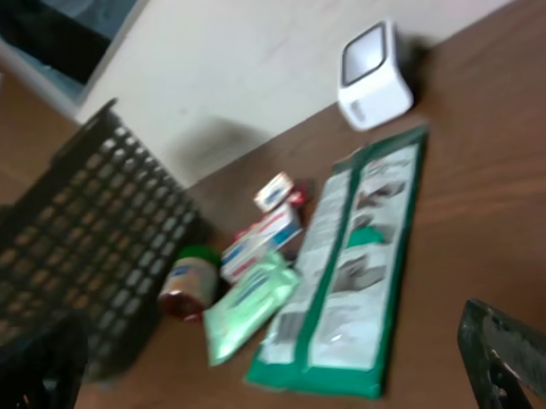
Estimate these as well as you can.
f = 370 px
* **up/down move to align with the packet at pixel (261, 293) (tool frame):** down 17.9 centimeters
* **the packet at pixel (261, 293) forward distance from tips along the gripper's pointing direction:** 24.4 centimeters
